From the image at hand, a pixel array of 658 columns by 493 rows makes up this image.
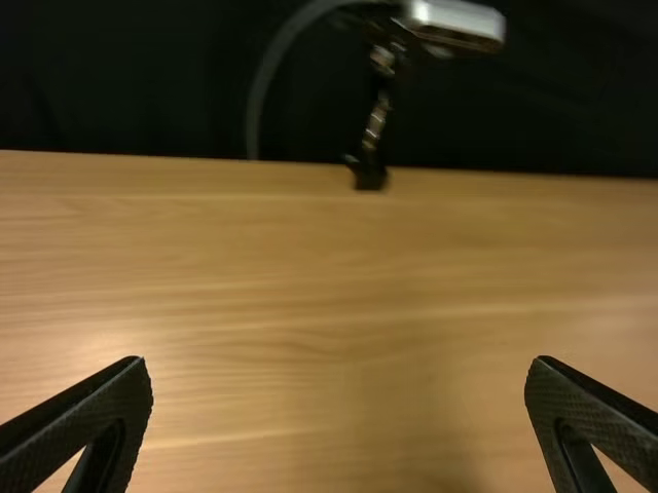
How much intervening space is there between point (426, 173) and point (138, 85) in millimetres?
425

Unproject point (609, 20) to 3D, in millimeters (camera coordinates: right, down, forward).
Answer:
(384, -312, 553)

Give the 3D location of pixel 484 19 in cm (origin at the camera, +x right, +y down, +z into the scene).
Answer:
(13.4, -19.9, 35.1)

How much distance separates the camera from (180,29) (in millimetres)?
485

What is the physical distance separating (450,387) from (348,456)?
0.444ft

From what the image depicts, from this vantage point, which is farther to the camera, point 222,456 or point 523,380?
point 523,380

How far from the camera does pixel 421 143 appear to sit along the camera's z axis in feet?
2.30

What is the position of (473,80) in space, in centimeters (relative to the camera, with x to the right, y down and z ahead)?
(21.6, -25.1, 61.3)

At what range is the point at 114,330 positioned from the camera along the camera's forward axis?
15.67 inches

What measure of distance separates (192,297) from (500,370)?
355 millimetres

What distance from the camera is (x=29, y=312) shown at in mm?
391

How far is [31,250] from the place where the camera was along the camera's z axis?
427mm

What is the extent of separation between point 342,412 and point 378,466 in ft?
0.19

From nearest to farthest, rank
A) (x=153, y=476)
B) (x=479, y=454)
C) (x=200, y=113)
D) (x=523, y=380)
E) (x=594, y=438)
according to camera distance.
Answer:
(x=594, y=438)
(x=153, y=476)
(x=479, y=454)
(x=523, y=380)
(x=200, y=113)

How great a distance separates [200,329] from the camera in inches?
16.40

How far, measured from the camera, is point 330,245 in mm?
508

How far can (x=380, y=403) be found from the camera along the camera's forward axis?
411 mm

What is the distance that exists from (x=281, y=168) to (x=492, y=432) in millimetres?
413

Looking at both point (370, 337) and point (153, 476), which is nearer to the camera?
point (153, 476)

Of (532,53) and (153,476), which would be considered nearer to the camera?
(153,476)

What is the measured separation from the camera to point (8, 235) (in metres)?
0.43

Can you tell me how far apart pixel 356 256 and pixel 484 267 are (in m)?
0.18

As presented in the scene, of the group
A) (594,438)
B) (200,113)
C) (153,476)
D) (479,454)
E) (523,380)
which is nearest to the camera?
(594,438)
